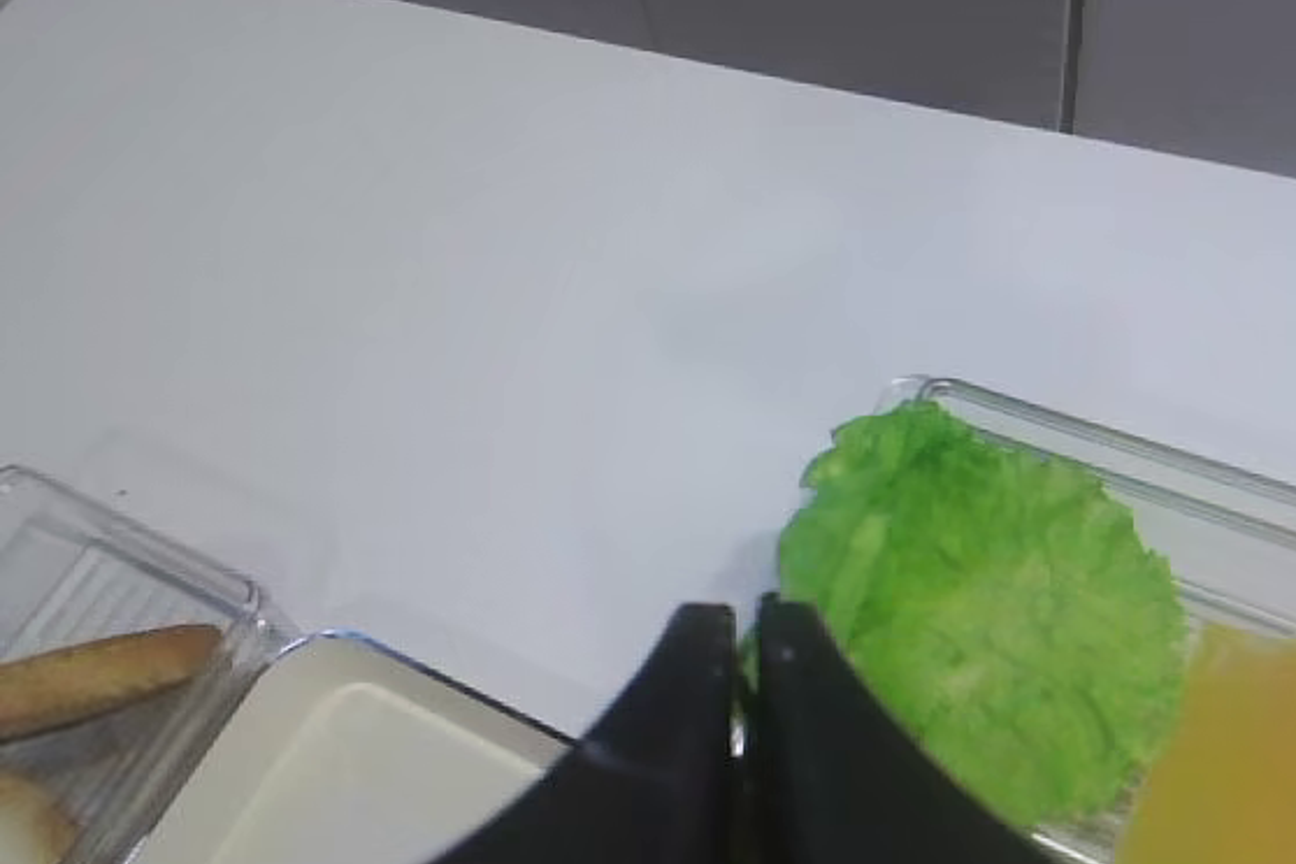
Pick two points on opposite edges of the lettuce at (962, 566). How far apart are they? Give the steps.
Actual size ~ 12.9 cm
Edges: (835, 439), (1152, 756)
Size in the image = sqrt((1152 - 835)**2 + (756 - 439)**2) = 448 px
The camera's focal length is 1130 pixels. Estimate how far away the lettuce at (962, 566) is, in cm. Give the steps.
Depth = focal length * actual size / size in the image = 1130 * 12.9 / 448 = 32.5 cm
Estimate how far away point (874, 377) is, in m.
0.436
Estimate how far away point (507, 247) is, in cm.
50.5
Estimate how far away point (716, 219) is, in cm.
49.1
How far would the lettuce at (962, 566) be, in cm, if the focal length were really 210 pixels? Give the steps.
Depth = focal length * actual size / size in the image = 210 * 12.9 / 448 = 6.0 cm
